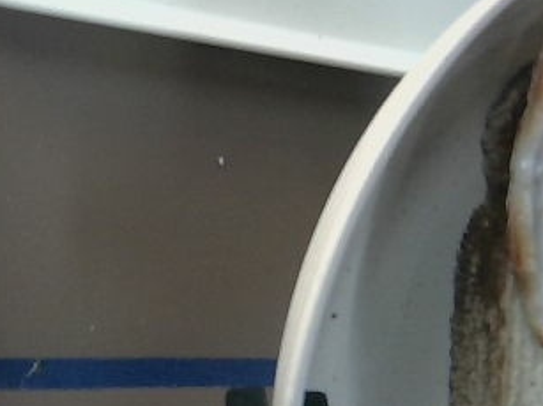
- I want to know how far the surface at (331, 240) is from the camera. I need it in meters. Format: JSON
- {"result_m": 0.160}
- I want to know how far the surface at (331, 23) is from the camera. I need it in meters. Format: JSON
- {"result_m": 0.283}
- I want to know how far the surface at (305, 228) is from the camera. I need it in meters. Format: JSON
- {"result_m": 0.293}
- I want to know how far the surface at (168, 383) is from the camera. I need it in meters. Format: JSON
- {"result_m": 0.282}
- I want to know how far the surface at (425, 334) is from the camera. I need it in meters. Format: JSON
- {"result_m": 0.191}
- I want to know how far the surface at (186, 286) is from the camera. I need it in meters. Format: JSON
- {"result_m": 0.280}
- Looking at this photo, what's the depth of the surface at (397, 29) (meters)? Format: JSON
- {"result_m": 0.293}
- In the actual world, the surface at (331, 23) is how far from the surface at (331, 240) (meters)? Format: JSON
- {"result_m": 0.142}
